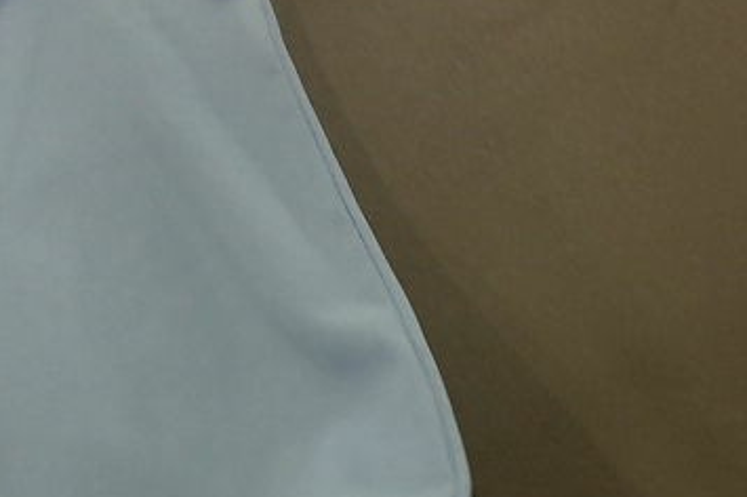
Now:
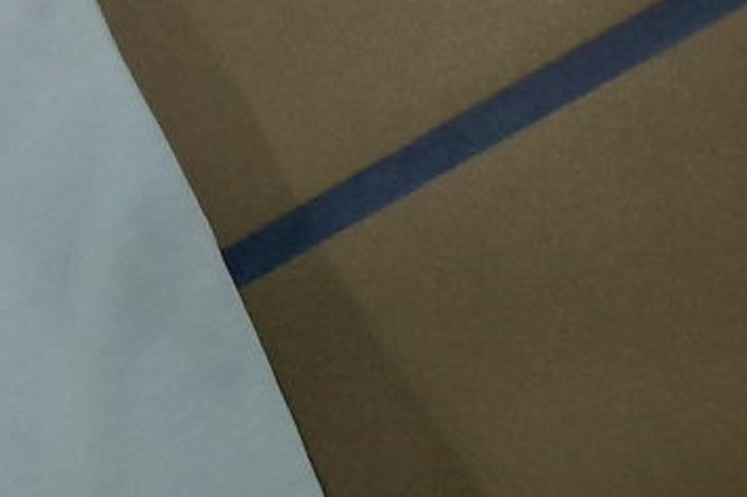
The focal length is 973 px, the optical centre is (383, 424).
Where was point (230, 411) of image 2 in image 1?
out of view
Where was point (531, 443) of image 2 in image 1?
out of view
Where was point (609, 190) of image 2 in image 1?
out of view
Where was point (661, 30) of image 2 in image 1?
out of view
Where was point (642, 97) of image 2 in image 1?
out of view
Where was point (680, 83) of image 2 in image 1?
out of view
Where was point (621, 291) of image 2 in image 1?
out of view
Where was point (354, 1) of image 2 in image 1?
out of view
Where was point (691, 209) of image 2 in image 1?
out of view
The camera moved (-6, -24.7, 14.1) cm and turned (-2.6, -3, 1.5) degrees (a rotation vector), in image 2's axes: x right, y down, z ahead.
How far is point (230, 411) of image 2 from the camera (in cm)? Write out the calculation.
Match in image 1: out of view, so can't triangulate
Depth ≈ 20.4 cm
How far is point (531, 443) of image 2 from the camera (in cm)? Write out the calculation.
Match in image 1: out of view, so can't triangulate
Depth ≈ 19.1 cm
